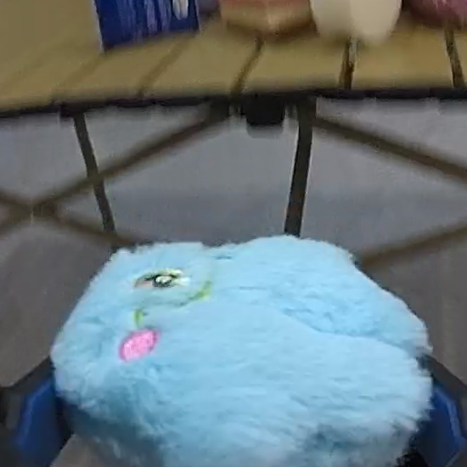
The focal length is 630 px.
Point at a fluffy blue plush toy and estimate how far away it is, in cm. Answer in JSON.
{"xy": [239, 368], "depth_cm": 10.2}
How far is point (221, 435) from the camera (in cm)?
9.6
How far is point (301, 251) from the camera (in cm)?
13.1
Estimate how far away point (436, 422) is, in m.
0.103
